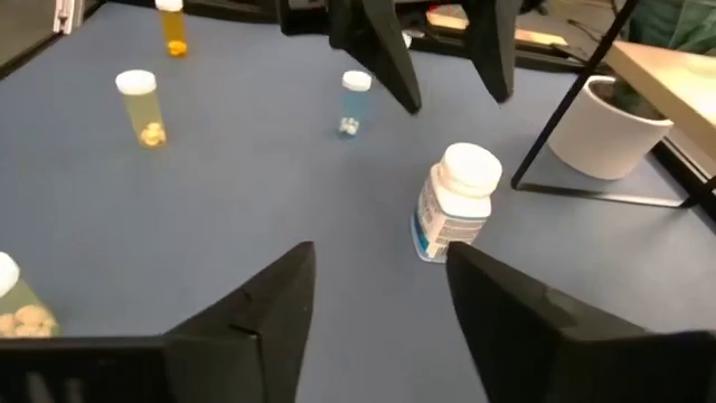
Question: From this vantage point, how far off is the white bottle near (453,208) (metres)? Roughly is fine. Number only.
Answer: 0.24

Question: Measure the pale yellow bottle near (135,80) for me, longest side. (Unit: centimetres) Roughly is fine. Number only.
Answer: 6

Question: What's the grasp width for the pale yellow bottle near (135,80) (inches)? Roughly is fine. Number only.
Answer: 1

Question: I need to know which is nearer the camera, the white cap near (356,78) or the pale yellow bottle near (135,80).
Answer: pale yellow bottle

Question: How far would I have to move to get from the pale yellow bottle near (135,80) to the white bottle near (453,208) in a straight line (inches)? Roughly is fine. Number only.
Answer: 10

